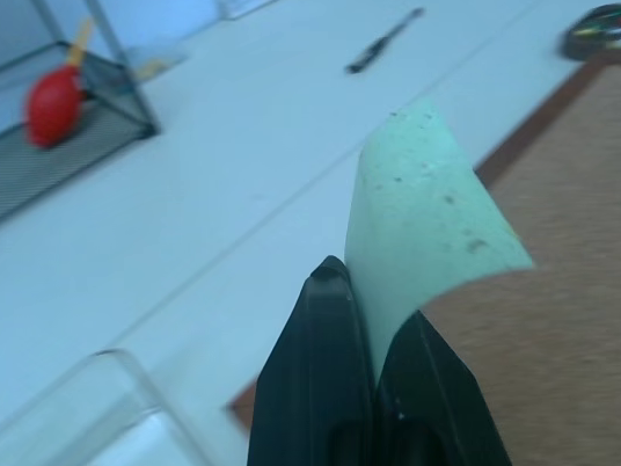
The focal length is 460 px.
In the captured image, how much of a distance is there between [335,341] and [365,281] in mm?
15

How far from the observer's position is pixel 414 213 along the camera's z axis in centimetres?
7.4

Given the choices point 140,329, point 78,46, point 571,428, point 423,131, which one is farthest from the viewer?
point 78,46

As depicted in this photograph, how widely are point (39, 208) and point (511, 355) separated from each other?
38.4 cm

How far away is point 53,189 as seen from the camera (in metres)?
0.411

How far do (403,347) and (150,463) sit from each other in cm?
18.8

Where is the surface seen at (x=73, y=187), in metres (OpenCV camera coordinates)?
(-0.212, -0.041, 0.408)

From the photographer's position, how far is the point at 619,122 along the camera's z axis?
308 mm

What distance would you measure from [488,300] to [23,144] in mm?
485

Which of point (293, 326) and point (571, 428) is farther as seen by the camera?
point (571, 428)

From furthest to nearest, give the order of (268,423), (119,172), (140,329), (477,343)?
1. (119,172)
2. (140,329)
3. (477,343)
4. (268,423)

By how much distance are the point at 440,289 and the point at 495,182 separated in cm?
24.9

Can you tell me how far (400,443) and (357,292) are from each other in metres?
0.026

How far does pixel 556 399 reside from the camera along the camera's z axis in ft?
0.616

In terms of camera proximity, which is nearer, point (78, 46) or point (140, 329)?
point (140, 329)

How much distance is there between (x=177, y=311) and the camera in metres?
0.279

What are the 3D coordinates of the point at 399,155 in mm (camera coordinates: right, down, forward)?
(16, -14, 85)

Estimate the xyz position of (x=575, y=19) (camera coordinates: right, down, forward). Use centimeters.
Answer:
(26.6, -21.5, 45.7)

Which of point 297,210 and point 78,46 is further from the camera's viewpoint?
point 78,46

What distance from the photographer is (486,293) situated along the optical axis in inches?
9.15

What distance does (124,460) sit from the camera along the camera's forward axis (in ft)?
0.693

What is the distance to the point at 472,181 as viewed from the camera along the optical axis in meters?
0.071

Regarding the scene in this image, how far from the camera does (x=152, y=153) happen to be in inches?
16.73
